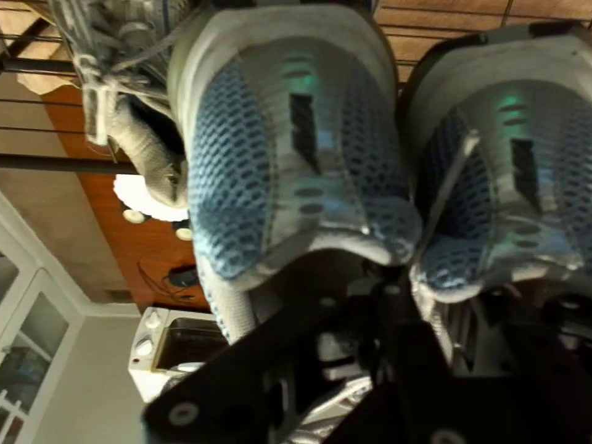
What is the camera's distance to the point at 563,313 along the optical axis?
0.111 metres

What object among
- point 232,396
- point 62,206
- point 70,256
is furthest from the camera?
point 70,256

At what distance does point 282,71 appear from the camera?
4.92 inches

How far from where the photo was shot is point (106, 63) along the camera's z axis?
26.4cm

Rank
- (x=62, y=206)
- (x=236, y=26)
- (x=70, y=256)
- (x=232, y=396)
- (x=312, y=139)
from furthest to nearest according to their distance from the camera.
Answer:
(x=70, y=256)
(x=62, y=206)
(x=236, y=26)
(x=312, y=139)
(x=232, y=396)

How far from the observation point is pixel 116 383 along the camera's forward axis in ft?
8.233

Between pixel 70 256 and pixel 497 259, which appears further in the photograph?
pixel 70 256

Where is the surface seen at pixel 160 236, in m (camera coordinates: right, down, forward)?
(-0.300, 0.033, 1.039)

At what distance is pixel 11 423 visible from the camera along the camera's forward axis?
7.048 feet

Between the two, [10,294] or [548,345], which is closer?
[548,345]

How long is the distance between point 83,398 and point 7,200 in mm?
1061

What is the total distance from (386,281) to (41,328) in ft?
8.755

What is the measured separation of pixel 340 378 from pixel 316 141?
6.4 centimetres

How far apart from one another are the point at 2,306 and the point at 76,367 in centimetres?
59.2

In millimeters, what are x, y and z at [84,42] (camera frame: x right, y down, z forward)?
(-116, -99, 259)

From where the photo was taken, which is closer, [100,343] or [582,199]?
[582,199]

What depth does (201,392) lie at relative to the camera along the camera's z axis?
8.9 cm

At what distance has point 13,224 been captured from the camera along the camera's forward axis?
2.212 meters

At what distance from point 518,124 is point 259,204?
7.9 centimetres

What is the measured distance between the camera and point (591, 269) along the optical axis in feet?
0.370

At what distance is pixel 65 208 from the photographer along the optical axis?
216.6 cm

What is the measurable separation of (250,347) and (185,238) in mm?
908

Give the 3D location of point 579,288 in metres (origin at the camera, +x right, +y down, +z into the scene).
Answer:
(0.075, 0.018, 0.115)
